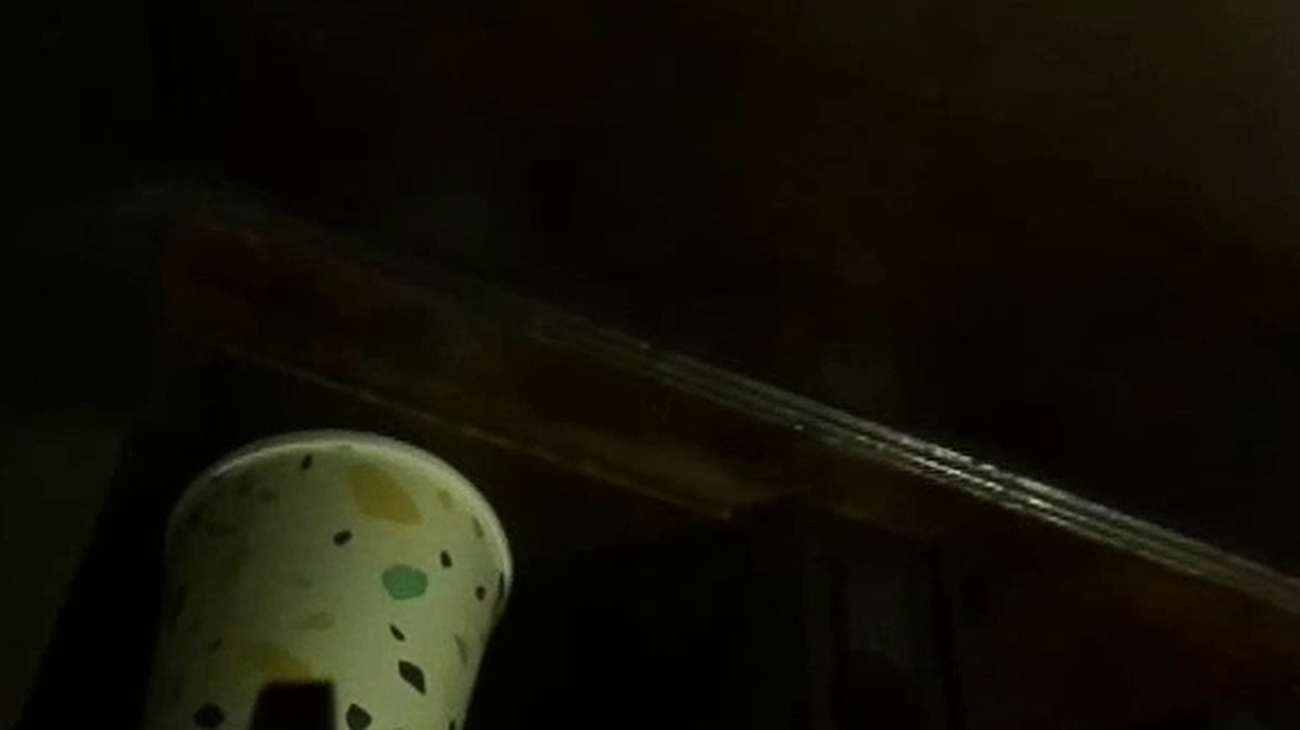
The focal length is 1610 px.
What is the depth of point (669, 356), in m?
0.364
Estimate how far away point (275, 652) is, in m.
0.336
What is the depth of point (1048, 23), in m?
0.302
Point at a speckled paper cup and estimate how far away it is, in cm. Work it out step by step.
Position in the image: (404, 617)
Edge pixels: (159, 637), (464, 727)
Span in the image = sqrt((464 - 159)**2 + (727 - 637)**2) = 318 px
Real span ~ 7.0 cm
Depth = focal length * real span / span in the image = 1610 * 7.0 / 318 = 35.4 cm
